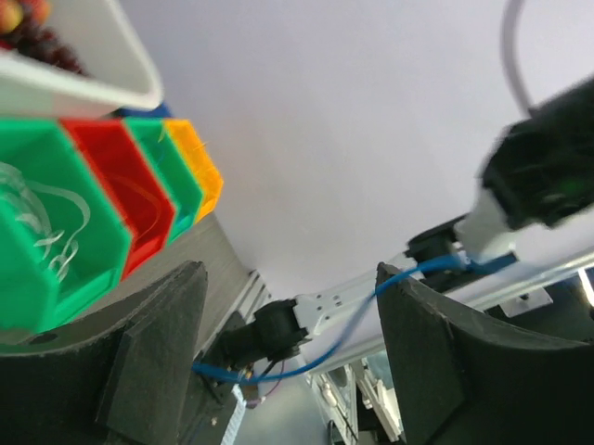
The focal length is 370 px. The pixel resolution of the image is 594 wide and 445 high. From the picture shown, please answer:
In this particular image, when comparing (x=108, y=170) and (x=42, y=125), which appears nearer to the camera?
(x=42, y=125)

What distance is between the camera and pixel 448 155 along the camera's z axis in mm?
805

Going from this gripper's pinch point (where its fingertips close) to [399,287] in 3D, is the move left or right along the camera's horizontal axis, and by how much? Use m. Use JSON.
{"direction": "right", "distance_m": 0.036}

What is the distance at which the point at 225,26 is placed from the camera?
0.79 meters

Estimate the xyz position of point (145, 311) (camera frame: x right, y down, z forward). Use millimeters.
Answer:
(-38, 22, 91)

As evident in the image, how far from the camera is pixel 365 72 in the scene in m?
0.79

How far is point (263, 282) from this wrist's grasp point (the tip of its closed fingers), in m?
0.77

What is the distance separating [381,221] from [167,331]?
0.78 m

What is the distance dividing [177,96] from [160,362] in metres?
0.84

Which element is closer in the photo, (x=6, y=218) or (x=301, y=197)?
(x=6, y=218)

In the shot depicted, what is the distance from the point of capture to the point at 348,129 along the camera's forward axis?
0.81m

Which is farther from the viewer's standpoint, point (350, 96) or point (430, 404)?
point (350, 96)

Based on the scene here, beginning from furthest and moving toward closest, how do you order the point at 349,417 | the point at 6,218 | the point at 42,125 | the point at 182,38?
the point at 349,417
the point at 182,38
the point at 42,125
the point at 6,218

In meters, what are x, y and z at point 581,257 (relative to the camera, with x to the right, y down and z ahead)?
(0.630, 0.073, 0.801)

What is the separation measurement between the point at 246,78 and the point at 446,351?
82.7cm

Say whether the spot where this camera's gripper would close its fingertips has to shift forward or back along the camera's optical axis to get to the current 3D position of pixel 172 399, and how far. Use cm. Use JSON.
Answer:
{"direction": "back", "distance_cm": 4.1}

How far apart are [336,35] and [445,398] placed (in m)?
0.83

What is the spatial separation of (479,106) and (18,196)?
821 mm

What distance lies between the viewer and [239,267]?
83.2 cm

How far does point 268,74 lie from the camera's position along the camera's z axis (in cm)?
80.6

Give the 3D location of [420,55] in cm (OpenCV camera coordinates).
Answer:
(26.2, -36.1, 76.9)

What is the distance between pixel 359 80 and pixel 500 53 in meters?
0.30

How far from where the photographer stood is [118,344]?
76 millimetres

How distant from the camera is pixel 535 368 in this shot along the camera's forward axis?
0.05m

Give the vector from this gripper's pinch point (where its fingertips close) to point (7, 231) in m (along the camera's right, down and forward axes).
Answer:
(-0.209, -0.013, 0.114)

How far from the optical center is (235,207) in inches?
34.30

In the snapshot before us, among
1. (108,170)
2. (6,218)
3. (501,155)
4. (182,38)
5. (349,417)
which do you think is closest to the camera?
(6,218)
